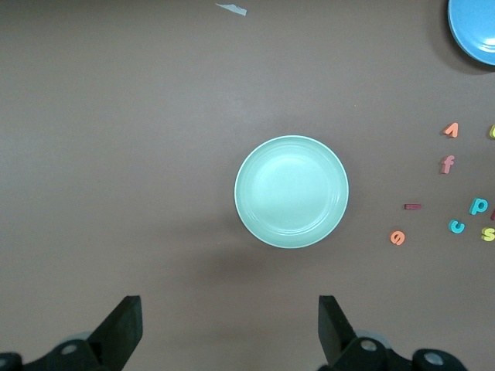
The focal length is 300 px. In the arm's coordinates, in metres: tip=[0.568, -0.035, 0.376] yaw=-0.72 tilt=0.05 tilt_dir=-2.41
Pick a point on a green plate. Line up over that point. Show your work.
Green plate: pixel (291, 192)
Spot straight below the gripper: (245, 194)
Gap right in the image: about 0.082 m
Gap up in the image: about 0.000 m
Image right, in the arm's axes = (cos(yaw), sin(yaw)) = (cos(-0.72), sin(-0.72)) = (0.752, -0.659)
Image up, in the arm's axes = (-sin(yaw), cos(yaw)) = (0.659, 0.752)
Move = gap right * image right + gap up * image up = 0.082 * (0.752, -0.659) + 0.000 * (0.659, 0.752) = (0.062, -0.054) m
New position = tip + move = (0.568, -0.035) + (0.062, -0.054) = (0.630, -0.089) m
Distance to move = sqrt(0.062^2 + (-0.054)^2) = 0.082 m
Already lined up (within 0.02 m)? 0.082 >= 0.02, so no
